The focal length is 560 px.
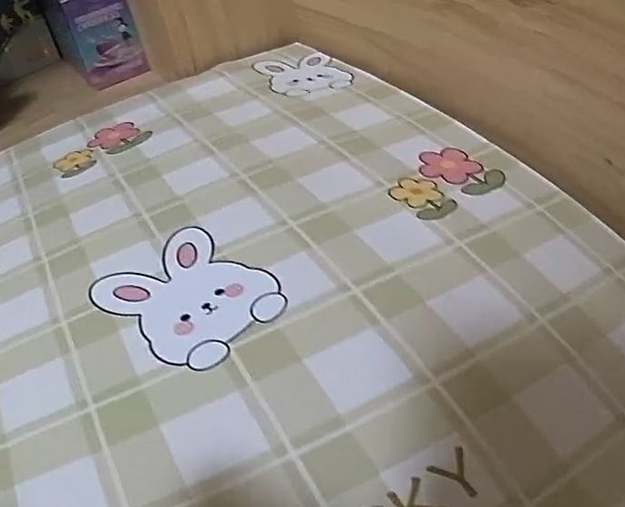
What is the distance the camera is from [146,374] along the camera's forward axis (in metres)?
0.232

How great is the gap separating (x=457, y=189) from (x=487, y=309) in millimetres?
95

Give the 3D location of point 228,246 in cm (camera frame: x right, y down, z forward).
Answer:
(-4.4, -0.4, 29.6)

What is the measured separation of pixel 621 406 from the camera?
0.208 metres

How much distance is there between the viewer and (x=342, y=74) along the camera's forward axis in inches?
18.24

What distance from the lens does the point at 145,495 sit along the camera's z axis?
7.35 inches

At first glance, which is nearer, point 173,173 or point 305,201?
point 305,201

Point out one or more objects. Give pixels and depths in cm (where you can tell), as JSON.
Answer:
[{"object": "wooden wall", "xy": [616, 55]}, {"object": "table", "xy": [160, 437], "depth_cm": 20.7}]

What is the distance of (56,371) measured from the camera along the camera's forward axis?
0.236 metres

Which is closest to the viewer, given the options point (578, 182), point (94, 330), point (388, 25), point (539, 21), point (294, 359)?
point (294, 359)

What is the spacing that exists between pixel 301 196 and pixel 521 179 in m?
0.137

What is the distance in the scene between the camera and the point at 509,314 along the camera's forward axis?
249 millimetres

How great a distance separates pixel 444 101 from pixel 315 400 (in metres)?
0.271

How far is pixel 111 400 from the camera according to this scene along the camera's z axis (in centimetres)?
22.2

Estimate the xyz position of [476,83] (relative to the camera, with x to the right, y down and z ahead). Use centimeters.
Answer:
(11.7, -11.9, 36.5)

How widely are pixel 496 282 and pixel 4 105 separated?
0.583 m

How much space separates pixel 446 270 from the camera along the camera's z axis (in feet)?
0.891

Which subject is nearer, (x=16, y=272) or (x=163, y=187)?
(x=16, y=272)
